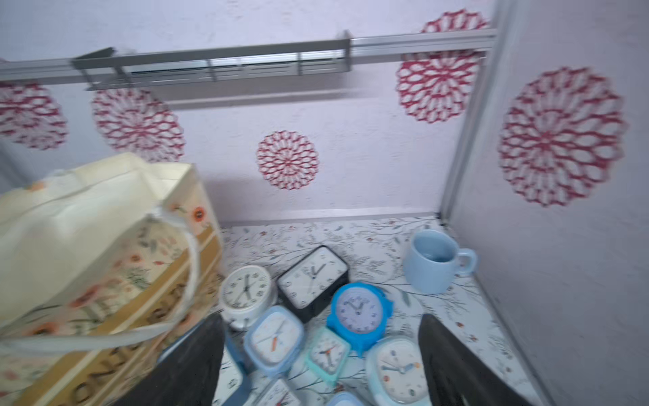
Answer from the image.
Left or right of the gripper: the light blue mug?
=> That's right.
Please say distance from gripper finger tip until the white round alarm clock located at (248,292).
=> approx 399 millimeters
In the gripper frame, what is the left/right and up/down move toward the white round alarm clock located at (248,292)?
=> Shift 146 millimeters to the left and 264 millimeters down.
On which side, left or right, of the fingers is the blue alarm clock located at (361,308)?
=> I'd say right.
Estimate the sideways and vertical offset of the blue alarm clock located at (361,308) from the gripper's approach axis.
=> Aligning the claw with the blue alarm clock located at (361,308) in the gripper's frame takes 74 millimeters to the right and 275 millimeters down.
